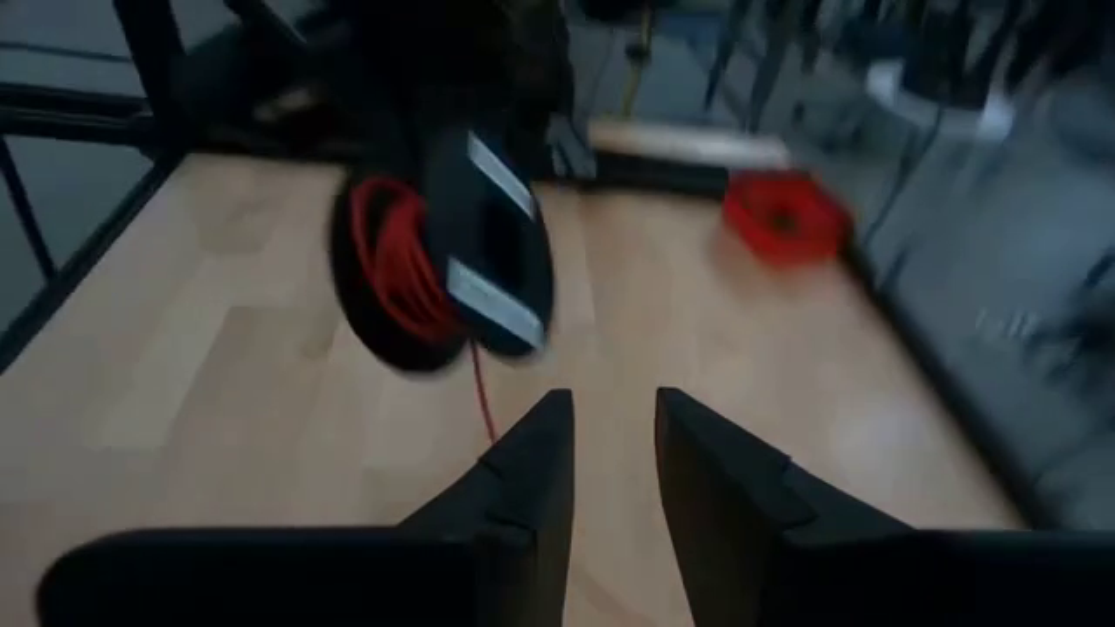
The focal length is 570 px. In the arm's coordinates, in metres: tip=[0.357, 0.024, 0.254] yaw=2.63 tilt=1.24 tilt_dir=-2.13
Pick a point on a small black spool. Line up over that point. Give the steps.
Small black spool: pixel (474, 270)
Going straight down, the gripper lands: below the picture
Gap right in the picture ≈ -0.034 m
Gap up in the picture ≈ 0.054 m
Picture right, in the arm's axes = (cos(yaw), sin(yaw)) = (cos(2.63), sin(2.63)) = (-0.872, 0.490)
Picture up, in the arm's axes = (-sin(yaw), cos(yaw)) = (-0.490, -0.872)
Move = gap right × picture right + gap up × picture up = -0.034 × (-0.872, 0.490) + 0.054 × (-0.490, -0.872) = (0.003, -0.064) m
New position = tip + move = (0.357, 0.024) + (0.003, -0.064) = (0.360, -0.040) m
Length of the move = √(0.003² + (-0.064)²) = 0.064 m
Lined up already (within 0.02 m)? 0.064 ≥ 0.02, so no
